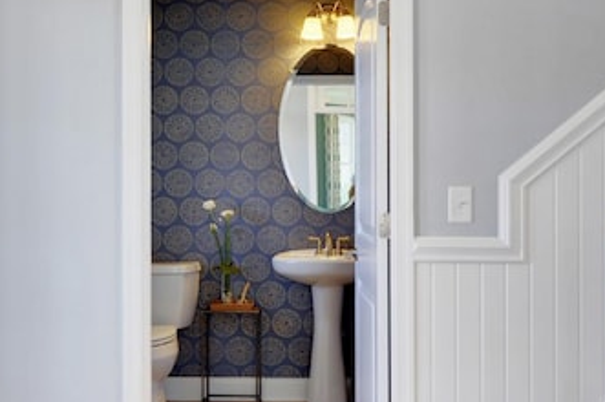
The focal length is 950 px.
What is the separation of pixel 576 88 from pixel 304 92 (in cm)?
243

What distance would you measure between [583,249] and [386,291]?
2.17 ft

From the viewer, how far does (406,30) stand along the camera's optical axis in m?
3.19

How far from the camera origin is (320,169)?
5.43 metres

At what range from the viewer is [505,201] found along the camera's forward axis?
10.2 feet

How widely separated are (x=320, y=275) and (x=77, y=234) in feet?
6.33

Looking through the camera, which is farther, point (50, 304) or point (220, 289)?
point (220, 289)

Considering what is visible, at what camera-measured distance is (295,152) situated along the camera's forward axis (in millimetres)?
5433

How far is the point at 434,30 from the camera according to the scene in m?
3.20

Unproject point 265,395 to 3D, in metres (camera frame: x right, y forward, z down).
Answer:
(-0.21, 5.43, 1.12)

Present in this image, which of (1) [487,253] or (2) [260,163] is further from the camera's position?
(2) [260,163]

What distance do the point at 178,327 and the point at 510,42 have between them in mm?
2595

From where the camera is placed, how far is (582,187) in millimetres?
3121

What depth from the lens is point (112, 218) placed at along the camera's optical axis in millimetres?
3220

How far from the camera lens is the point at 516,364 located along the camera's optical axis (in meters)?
3.13

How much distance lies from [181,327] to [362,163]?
6.00ft

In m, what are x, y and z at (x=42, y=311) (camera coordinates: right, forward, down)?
(-0.89, 3.22, 0.38)

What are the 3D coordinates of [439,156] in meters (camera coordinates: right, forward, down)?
(0.46, 3.19, -0.15)

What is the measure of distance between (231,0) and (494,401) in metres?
3.07

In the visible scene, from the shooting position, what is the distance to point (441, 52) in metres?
3.20

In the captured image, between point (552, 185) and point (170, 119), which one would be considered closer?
point (552, 185)
